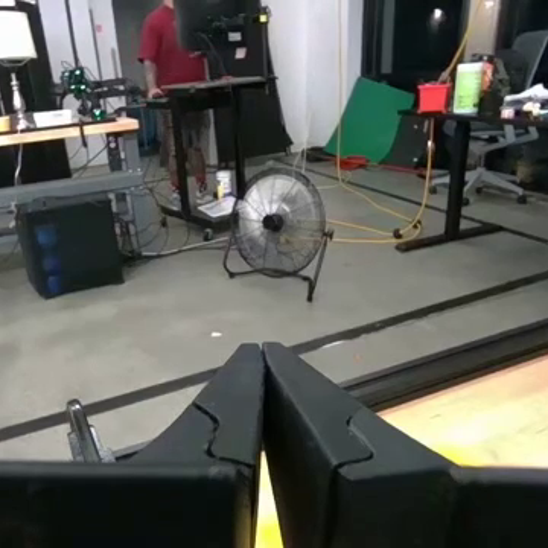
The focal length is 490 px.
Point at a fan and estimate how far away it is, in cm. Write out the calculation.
Location: (279, 233)
Edge pixels: (267, 274), (298, 172)
Apparent size = sqrt((298 - 267)**2 + (274 - 172)**2) = 107 px
Real size ~ 50.7 cm
Distance = focal length * real size / apparent size = 490 * 50.7 / 107 = 232.2 cm
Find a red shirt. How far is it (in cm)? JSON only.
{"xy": [178, 63], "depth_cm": 308.8}
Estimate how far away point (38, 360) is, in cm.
201.9
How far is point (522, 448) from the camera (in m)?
0.308
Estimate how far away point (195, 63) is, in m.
3.102
